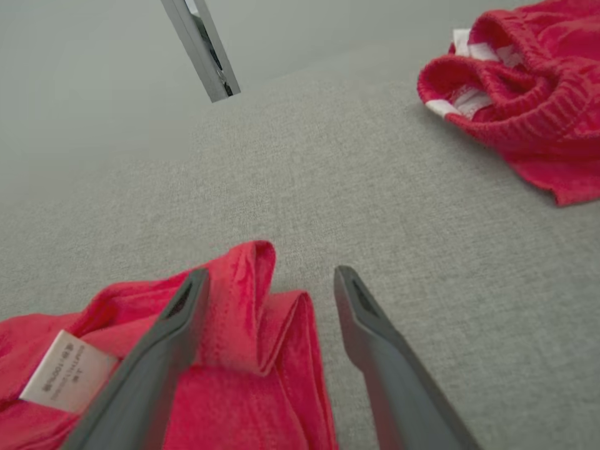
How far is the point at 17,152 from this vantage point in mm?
608

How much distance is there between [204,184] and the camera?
23.0 cm

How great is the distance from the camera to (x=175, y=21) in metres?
0.517

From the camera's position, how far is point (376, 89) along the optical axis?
0.261m

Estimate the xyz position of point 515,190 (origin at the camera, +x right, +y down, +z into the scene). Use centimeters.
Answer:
(10.3, -1.7, 15.7)

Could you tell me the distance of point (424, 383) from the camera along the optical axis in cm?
6.4

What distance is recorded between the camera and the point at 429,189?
6.74 inches

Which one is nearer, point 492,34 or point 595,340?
point 595,340

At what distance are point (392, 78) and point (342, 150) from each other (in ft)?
0.342

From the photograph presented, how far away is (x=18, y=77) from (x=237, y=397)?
734 mm

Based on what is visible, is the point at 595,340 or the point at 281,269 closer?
the point at 595,340

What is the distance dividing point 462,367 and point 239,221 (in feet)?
0.436

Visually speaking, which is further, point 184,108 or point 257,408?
point 184,108

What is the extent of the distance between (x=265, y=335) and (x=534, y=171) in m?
0.147

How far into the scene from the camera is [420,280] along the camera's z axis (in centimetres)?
14.0

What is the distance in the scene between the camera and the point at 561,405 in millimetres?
101

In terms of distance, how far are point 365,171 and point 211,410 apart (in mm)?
149

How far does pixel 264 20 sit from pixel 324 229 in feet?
1.735

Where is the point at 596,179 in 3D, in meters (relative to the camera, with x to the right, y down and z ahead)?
(0.130, -0.020, 0.145)

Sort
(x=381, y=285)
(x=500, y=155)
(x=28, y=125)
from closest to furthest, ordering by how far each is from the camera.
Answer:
1. (x=381, y=285)
2. (x=500, y=155)
3. (x=28, y=125)

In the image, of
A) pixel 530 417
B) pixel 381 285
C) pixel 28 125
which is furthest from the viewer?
pixel 28 125

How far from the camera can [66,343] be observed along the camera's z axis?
11.2cm

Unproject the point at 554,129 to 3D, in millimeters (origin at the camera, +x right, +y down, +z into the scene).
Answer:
(110, -41, 141)
